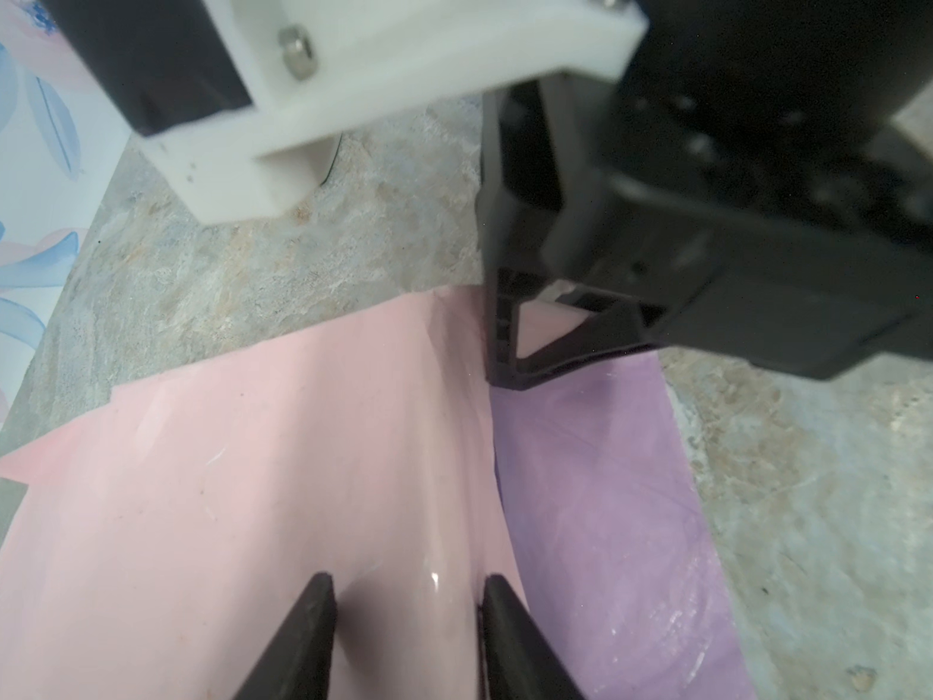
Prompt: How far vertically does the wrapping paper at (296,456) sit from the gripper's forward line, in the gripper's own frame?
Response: up 17 mm

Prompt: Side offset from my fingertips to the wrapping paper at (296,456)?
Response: left 32 mm

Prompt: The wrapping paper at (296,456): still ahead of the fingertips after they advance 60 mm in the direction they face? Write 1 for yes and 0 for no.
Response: 0

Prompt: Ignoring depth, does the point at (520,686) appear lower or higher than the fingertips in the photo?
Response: lower

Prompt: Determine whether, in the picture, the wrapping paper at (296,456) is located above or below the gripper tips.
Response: above

